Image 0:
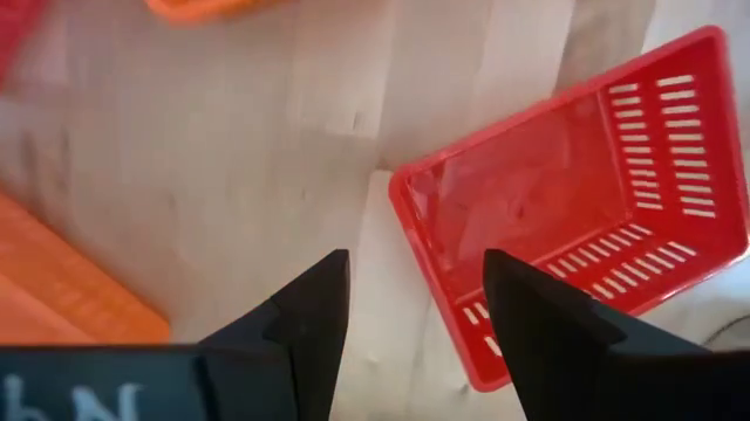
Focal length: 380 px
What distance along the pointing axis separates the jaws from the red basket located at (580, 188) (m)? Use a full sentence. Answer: The remaining forward travel before the fingers are even with the red basket located at (580, 188) is 0.112 m.
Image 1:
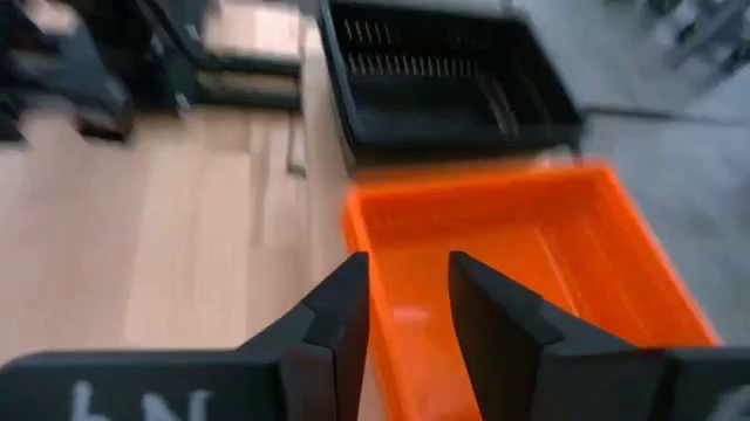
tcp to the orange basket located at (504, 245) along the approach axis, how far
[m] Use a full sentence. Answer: Depth-wise, along the approach, the orange basket located at (504, 245) lies in front of the fingers by 0.148 m.
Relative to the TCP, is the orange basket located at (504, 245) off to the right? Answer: Yep.
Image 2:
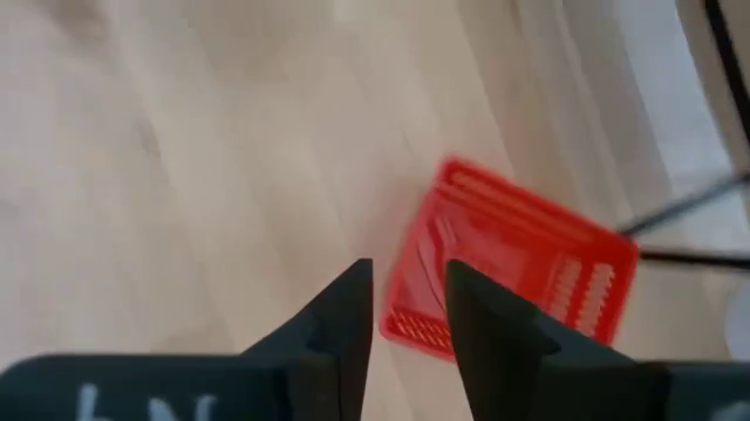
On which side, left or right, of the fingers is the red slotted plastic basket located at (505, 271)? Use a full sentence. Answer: To reach the red slotted plastic basket located at (505, 271), the hand has to go right.
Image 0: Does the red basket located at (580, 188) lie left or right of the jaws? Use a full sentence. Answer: Relative to the gripper, the red basket located at (580, 188) is on the right.
